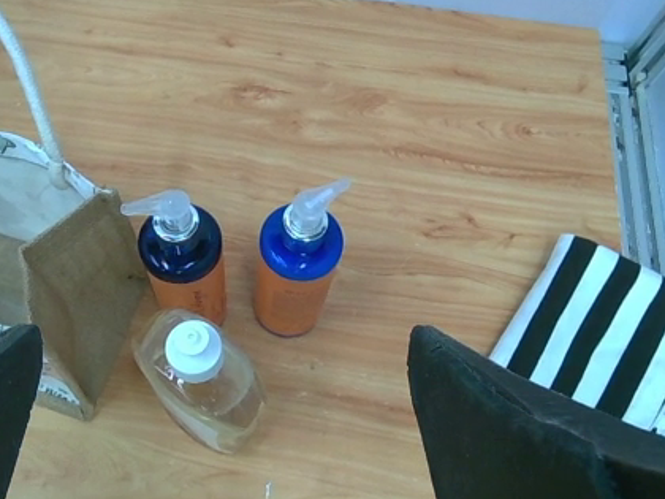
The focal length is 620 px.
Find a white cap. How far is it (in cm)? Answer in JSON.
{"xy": [195, 358], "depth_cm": 32.4}
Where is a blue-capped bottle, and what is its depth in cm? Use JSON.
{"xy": [301, 233], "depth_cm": 37.9}
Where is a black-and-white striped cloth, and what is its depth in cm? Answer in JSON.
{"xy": [604, 331], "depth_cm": 49.9}
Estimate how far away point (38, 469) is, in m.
0.472
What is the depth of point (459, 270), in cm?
54.8
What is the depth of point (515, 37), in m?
0.663
